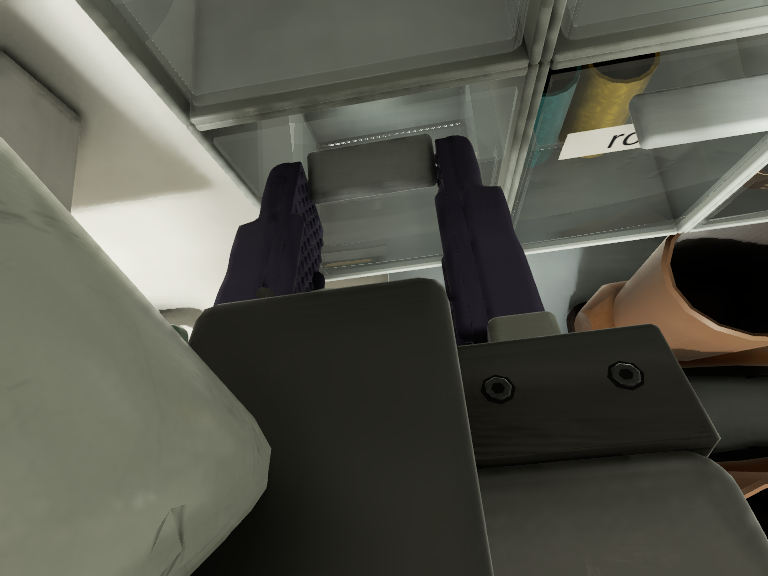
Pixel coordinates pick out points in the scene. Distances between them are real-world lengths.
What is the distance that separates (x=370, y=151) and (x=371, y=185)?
0.012 metres

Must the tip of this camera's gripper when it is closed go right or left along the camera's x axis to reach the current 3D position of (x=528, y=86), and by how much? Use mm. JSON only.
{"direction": "right", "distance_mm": 43}

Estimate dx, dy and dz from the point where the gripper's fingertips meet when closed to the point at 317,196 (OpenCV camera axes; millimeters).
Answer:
(-18, 4, -8)

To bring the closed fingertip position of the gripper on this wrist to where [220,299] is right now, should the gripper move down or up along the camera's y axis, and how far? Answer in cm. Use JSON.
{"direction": "down", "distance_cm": 3.5}

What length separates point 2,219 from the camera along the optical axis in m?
0.024

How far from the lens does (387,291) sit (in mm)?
56

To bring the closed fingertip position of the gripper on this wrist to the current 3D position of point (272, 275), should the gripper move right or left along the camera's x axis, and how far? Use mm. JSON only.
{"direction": "left", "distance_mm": 23}

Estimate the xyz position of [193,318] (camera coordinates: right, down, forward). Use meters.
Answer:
(-0.272, 0.044, 0.683)

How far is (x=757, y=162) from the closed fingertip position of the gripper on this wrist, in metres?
0.156

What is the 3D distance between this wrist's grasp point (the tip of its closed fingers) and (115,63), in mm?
175

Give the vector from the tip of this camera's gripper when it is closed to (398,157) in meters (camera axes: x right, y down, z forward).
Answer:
(0.007, -0.007, -0.009)

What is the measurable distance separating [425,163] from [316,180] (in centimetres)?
3.4

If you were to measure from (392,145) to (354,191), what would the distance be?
1.9 centimetres

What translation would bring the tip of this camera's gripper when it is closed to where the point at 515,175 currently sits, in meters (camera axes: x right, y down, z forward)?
(0.053, -0.010, 0.026)

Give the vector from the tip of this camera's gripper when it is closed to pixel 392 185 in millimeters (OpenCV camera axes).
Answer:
(5, 1, -10)

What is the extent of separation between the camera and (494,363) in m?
0.072

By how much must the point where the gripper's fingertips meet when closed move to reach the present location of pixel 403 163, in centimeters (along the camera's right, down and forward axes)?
(0.9, -0.5, -1.0)

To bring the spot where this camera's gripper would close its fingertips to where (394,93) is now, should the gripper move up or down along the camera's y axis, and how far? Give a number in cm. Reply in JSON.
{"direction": "up", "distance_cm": 2.1}

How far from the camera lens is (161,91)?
12.2 cm

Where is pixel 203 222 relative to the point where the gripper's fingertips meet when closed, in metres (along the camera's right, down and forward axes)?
(-0.151, -0.023, 0.253)
